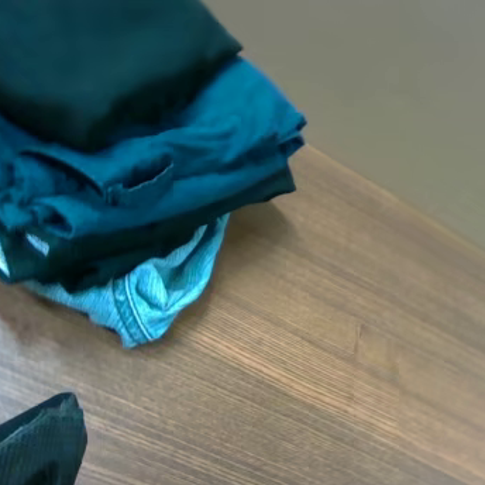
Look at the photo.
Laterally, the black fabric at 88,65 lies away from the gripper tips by 11.2cm to the left.
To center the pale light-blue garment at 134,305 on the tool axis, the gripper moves 9.4cm to the left and 6.1cm down.
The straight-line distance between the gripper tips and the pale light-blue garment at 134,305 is 17.8cm.
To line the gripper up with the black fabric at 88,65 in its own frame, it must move 5.7cm up.
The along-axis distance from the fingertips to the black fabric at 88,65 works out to 17.9cm.
